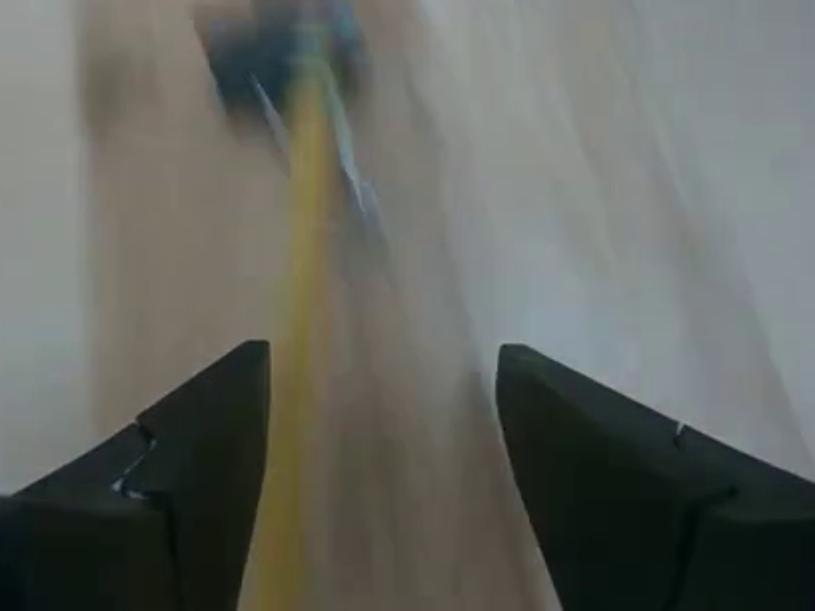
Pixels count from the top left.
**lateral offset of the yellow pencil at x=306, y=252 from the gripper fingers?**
14 millimetres to the left.

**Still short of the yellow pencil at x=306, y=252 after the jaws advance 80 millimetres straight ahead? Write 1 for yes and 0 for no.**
0

